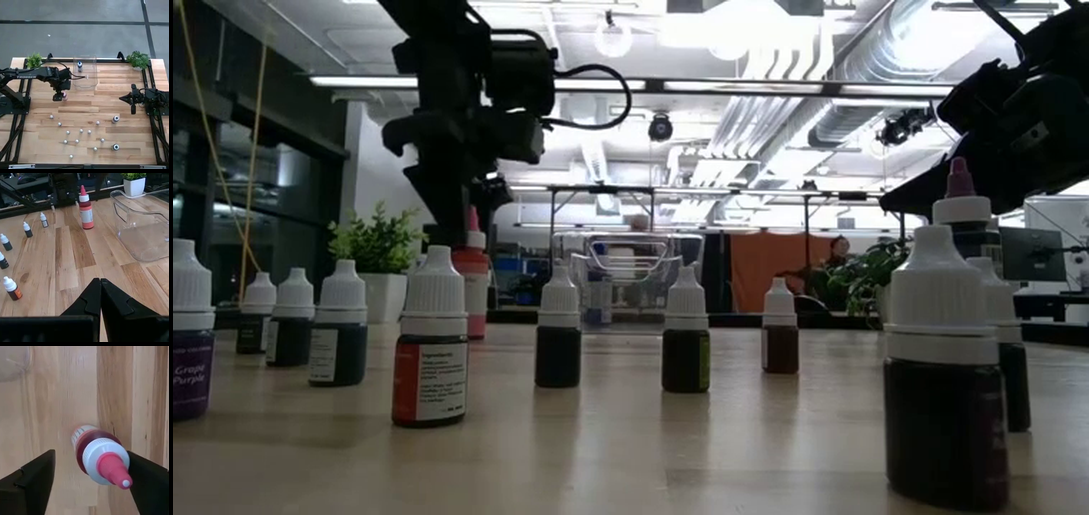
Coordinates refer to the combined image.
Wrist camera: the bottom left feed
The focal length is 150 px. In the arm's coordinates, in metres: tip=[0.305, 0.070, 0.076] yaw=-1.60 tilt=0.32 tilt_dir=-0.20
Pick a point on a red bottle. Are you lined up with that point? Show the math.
Red bottle: at (92, 449)
Going straight down, the gripper lands at: (92, 458)
Error right in the picture ≈ -0.002 m
Error up in the picture ≈ 0.009 m
Picture right, in the arm's axes = (cos(yaw), sin(yaw)) = (cos(-1.60), sin(-1.60)) = (-0.029, -1.000)
Picture up, in the arm's axes = (-sin(yaw), cos(yaw)) = (1.000, -0.029)
Move = error right × picture right + error up × picture up = -0.002 × (-0.029, -1.000) + 0.009 × (1.000, -0.029) = (0.009, 0.002) m
Target = tip + move = (0.305, 0.070) + (0.009, 0.002) = (0.314, 0.072) m
Distance to move = √(0.009² + 0.002²) = 0.009 m
Lined up (within 0.02 m)? 0.009 < 0.02, so yes
